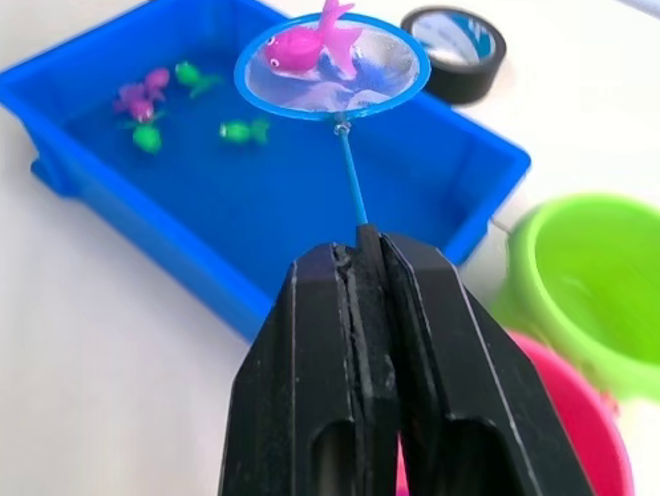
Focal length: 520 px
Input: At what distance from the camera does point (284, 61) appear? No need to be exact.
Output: roughly 8 in
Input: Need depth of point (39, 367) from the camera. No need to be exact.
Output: roughly 12 in
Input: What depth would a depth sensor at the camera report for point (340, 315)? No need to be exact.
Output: roughly 3 in
